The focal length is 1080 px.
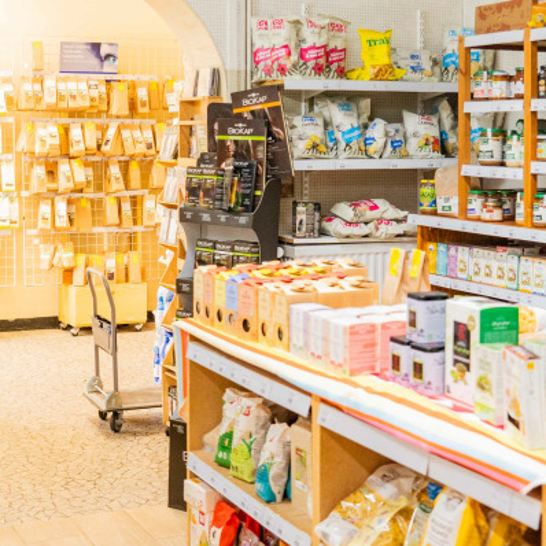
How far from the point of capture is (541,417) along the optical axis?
2.13 metres

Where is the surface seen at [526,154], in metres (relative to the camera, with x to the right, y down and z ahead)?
(1.14, -0.53, 4.85)

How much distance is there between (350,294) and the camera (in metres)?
3.22

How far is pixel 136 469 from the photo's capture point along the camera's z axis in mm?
6036

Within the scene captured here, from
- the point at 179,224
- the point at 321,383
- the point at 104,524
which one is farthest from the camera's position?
the point at 179,224

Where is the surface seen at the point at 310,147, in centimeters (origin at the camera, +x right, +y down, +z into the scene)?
(19, -65, 554)

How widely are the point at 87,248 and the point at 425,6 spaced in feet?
17.0

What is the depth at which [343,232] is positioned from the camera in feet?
18.6

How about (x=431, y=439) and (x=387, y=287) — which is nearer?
(x=431, y=439)

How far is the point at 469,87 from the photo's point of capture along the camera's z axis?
5.30 meters

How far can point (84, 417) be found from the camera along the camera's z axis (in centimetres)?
717

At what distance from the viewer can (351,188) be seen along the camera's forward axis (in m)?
6.10

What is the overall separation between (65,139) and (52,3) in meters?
1.36

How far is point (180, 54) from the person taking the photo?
1065 cm

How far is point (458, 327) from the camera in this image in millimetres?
2417

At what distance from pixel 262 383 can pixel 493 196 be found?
7.91 ft

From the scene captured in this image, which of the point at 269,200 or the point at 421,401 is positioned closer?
the point at 421,401

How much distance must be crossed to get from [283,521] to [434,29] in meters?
3.96

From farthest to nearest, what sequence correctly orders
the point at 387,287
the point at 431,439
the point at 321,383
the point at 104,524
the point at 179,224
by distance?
the point at 179,224, the point at 104,524, the point at 387,287, the point at 321,383, the point at 431,439

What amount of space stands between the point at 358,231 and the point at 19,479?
7.51 ft

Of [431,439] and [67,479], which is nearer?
[431,439]

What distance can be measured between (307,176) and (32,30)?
17.1 feet

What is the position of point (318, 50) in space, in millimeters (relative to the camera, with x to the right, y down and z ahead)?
(237, -1151, 5561)
